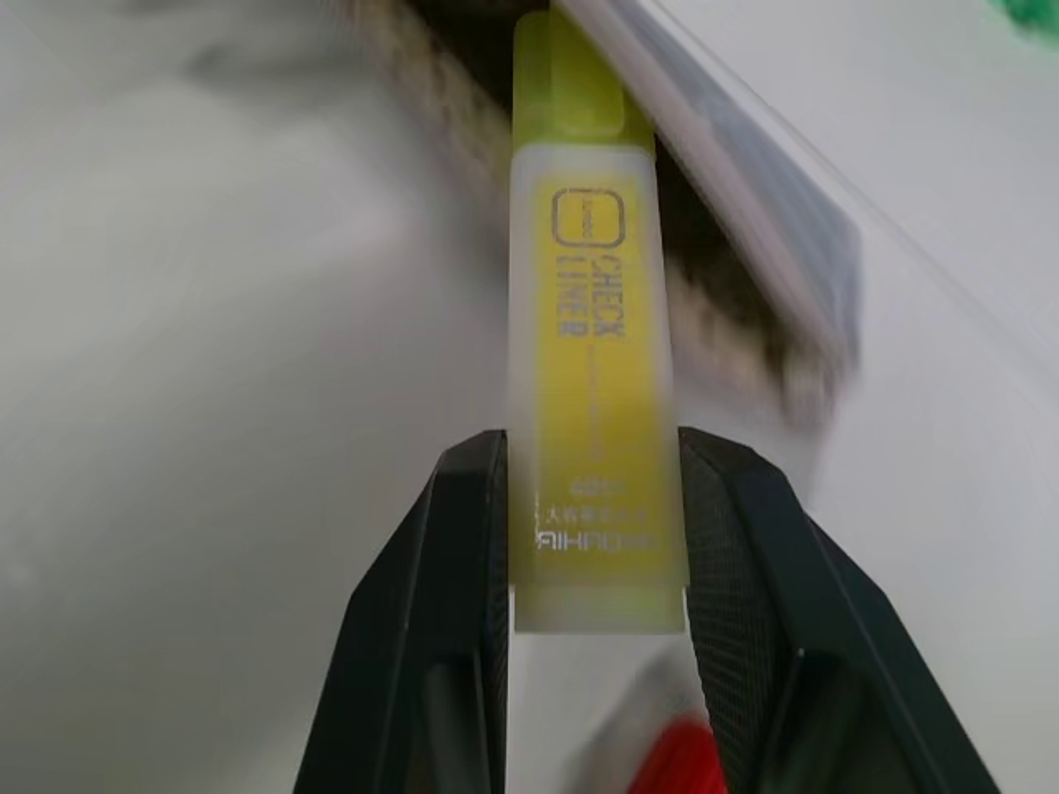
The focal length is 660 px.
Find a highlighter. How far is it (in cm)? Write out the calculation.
Pixel: (593, 346)
Edge pixels: (508, 323), (667, 320)
Span in pixels = √((667 − 508)² + (323 − 320)²) = 159 px
Physical span ≈ 2.4 cm
Depth = focal length × physical span ÷ span in pixels = 660 × 2.4 ÷ 159 = 10.0 cm
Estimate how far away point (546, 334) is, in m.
0.10
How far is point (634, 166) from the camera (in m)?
0.11
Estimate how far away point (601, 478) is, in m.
0.09
